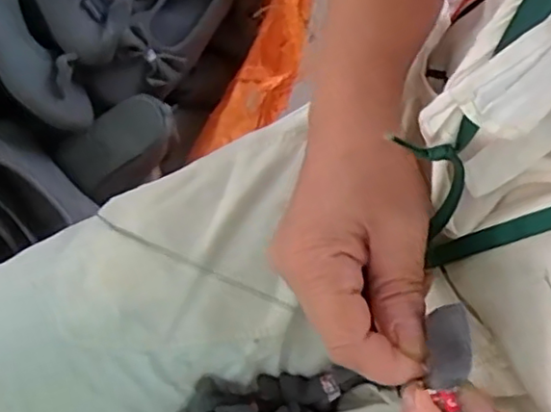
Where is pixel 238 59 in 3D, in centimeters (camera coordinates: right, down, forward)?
(-4.7, -18.5, 77.5)

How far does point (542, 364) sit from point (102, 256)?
0.242m

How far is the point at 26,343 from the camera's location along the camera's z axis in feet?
1.149

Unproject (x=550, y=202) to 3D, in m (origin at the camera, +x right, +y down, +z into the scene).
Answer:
(0.106, -0.001, 0.239)

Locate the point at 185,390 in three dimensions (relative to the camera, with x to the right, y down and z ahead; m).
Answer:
(-0.057, 0.116, 0.395)

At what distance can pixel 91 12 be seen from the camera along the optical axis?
2.126 feet

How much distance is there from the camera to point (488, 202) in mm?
279

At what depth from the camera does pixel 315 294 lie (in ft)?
0.842

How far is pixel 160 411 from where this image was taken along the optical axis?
401mm

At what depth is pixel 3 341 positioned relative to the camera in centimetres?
35.1

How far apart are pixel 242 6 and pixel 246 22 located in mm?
25

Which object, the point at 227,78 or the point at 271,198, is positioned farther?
the point at 227,78

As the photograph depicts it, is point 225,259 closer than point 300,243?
No

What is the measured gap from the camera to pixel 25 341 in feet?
1.149

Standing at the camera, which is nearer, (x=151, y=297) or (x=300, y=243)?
(x=300, y=243)

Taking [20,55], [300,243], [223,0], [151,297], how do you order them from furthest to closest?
[223,0] > [20,55] > [151,297] > [300,243]

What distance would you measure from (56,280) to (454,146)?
243 millimetres

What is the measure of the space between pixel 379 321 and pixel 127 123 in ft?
1.496

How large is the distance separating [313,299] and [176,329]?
5.34 inches

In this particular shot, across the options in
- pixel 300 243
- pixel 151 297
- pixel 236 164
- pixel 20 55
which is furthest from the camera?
pixel 20 55

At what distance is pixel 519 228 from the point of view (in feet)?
0.818

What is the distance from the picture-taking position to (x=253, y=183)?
393 millimetres

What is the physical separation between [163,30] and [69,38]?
0.136m
